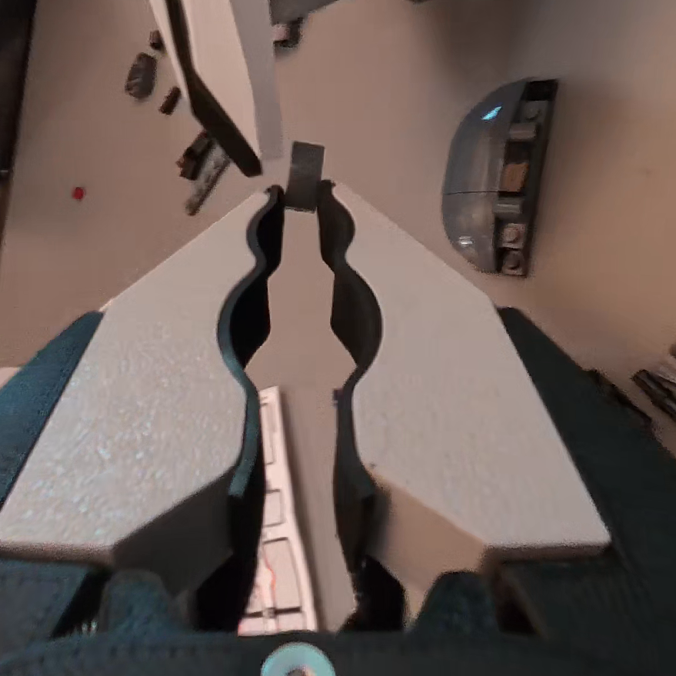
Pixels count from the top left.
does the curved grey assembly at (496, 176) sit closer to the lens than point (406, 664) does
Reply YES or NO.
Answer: NO.
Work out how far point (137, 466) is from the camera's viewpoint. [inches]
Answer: 2.9in.
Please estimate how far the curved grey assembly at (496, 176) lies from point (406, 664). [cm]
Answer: 16.6cm.
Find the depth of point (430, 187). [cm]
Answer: 22.2cm.
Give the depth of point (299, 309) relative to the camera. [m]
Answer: 0.253m.
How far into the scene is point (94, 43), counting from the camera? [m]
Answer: 0.378m.
